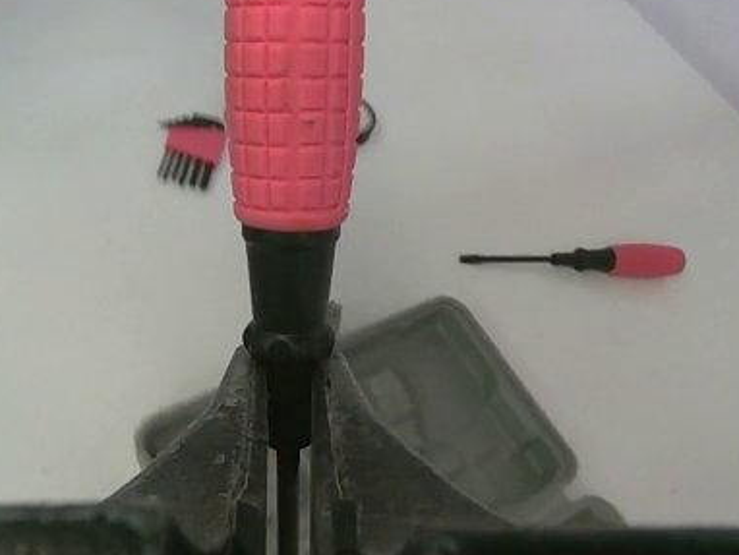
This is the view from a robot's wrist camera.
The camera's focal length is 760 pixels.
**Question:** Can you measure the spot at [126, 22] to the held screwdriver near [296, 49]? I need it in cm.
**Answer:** around 46.7 cm

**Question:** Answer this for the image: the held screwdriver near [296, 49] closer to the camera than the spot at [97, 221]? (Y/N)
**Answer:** Y

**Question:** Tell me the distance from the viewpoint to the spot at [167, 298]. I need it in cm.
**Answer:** around 40.3 cm

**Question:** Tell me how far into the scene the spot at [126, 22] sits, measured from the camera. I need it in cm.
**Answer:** around 52.0 cm

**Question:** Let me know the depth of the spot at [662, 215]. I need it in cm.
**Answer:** around 58.3 cm

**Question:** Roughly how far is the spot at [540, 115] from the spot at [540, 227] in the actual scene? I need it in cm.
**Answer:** around 12.3 cm

